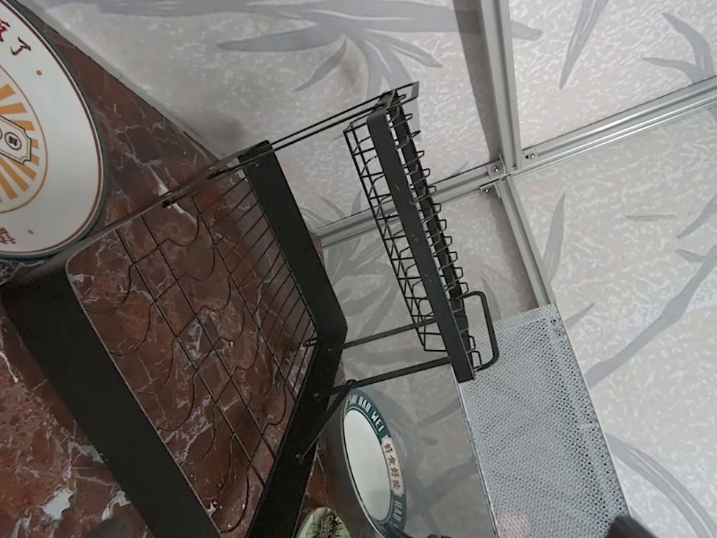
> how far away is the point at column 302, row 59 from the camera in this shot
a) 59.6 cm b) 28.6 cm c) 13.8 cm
a)
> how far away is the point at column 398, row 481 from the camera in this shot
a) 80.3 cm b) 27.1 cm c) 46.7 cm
a)
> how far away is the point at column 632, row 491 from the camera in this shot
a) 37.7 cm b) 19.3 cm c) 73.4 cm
c)
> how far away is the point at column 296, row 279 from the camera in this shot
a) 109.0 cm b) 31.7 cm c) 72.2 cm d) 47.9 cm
c)
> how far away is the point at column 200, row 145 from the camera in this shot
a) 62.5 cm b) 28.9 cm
a)
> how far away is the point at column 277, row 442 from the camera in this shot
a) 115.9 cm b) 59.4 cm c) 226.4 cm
b)
